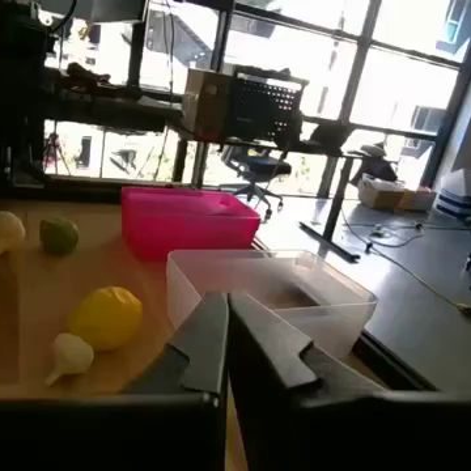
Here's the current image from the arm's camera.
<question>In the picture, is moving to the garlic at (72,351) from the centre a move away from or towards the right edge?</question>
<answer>away from</answer>
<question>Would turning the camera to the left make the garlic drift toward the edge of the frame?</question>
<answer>no</answer>
